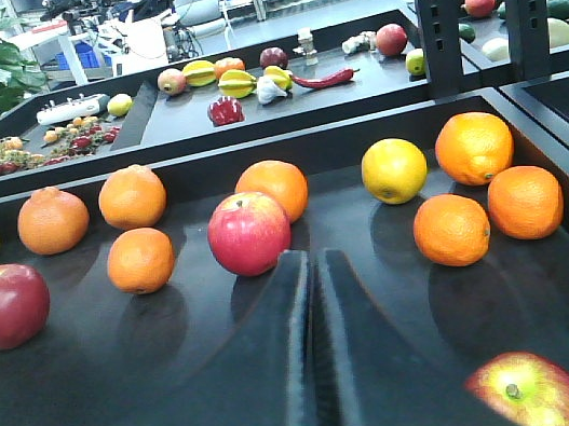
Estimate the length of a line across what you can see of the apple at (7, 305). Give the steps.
Actual size ≈ 9.2 cm
Edges: (7, 264), (7, 348)
Size in the image = 348 - 264 = 84 px
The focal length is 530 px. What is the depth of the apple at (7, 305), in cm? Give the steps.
Distance from the camera = focal length × actual size / size in the image = 530 × 9.2 / 84 = 58.0 cm
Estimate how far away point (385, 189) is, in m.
0.669
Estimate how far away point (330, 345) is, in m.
0.083
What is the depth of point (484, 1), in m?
1.462
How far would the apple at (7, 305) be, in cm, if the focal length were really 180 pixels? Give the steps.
Distance from the camera = focal length × actual size / size in the image = 180 × 9.2 / 84 = 19.7 cm
